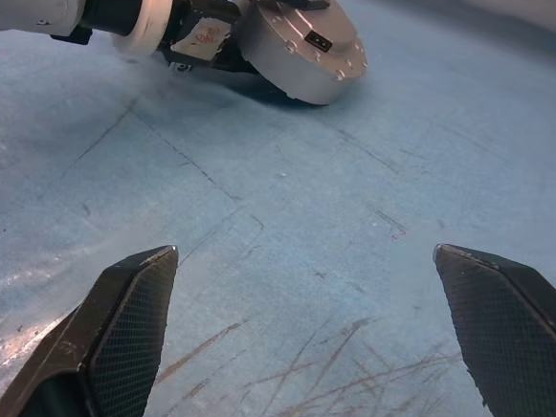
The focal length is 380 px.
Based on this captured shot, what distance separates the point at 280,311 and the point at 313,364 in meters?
0.024

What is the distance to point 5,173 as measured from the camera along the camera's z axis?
176 mm

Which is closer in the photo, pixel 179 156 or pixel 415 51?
pixel 179 156

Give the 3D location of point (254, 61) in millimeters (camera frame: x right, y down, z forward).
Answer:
(-15, -90, 233)

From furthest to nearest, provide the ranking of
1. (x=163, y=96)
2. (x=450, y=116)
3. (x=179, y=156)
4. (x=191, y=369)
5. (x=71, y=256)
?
(x=450, y=116)
(x=163, y=96)
(x=179, y=156)
(x=71, y=256)
(x=191, y=369)

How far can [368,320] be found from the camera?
0.504 ft

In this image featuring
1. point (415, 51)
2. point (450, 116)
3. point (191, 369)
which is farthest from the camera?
point (415, 51)

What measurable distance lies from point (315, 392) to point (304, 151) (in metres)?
0.134

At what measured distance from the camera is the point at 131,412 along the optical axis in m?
0.071

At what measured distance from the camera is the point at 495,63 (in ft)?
1.134

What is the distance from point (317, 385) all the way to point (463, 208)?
0.132 m

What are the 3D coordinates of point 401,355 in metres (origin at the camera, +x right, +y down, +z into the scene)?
(0.048, 0.057, 0.146)

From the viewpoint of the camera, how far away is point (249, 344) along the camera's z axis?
0.459ft

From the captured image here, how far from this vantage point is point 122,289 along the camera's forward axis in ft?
0.236

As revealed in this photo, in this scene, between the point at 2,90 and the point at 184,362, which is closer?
the point at 184,362

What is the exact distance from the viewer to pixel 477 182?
0.745 feet

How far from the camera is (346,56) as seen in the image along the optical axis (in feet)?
0.808

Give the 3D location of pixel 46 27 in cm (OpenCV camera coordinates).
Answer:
(-10.5, -8.2, 16.7)

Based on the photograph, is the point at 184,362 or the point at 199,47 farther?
the point at 199,47

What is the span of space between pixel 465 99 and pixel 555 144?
68mm

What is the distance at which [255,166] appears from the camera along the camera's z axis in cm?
20.7

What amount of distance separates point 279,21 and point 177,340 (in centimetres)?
18.5

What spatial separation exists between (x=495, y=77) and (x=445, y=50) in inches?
2.04
